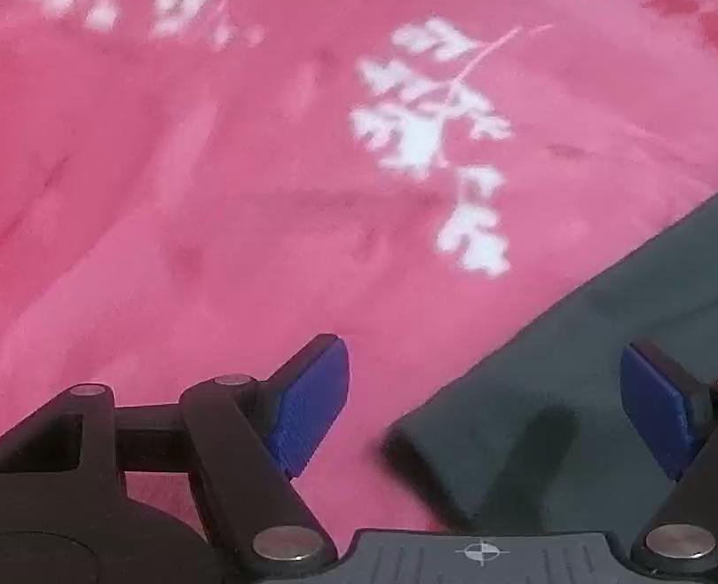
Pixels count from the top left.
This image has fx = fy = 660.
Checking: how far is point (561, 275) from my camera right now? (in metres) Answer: About 0.240 m.
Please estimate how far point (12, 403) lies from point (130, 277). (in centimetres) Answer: About 5.4 cm.
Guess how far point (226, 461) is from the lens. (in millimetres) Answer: About 88 mm.
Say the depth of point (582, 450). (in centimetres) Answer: About 18.5 cm.
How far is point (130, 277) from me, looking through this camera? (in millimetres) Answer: About 189 mm.
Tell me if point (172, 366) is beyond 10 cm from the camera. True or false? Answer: True.
